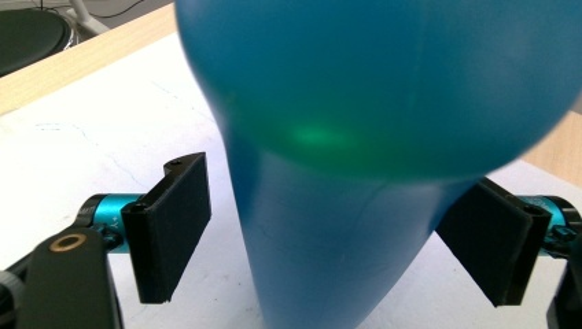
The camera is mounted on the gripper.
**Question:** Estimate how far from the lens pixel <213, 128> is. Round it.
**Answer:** 24 cm

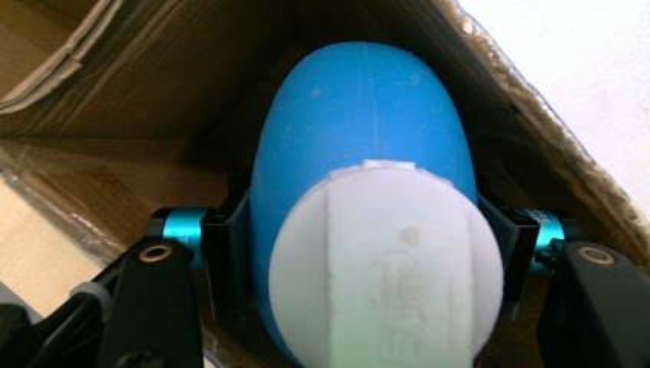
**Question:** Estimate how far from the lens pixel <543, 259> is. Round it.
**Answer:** 8 cm

